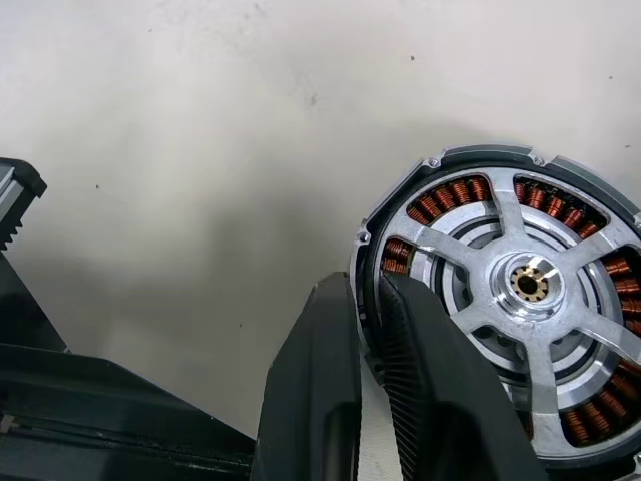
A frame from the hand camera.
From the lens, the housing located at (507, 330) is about 8.9 centimeters away.
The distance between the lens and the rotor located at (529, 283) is 9.4 centimeters.
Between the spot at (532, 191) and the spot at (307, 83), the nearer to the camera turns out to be the spot at (532, 191).
